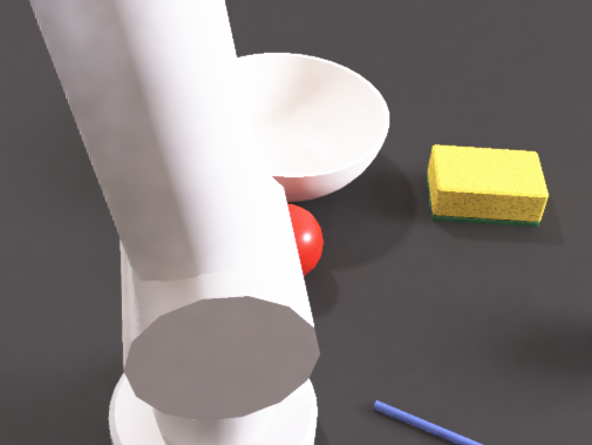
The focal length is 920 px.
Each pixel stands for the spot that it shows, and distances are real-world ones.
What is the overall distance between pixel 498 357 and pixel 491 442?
0.079m

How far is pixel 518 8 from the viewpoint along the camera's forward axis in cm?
110.7

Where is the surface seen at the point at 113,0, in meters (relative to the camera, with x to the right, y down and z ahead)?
(-0.071, -0.086, 0.361)

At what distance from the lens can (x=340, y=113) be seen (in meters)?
0.875

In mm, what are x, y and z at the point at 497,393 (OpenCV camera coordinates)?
(150, 127, 678)

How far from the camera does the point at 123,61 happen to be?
14.96 inches

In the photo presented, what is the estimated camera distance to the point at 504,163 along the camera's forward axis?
2.687ft

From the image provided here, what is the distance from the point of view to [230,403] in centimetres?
52.3

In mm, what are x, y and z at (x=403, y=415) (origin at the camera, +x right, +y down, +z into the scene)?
(77, 137, 652)

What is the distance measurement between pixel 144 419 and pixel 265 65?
0.396m

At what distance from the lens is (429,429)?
646 millimetres

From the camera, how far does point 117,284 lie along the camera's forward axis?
29.03 inches

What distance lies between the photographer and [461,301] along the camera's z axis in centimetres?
74.5

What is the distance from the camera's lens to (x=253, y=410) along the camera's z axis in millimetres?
531

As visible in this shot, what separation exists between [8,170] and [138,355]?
40.6 centimetres
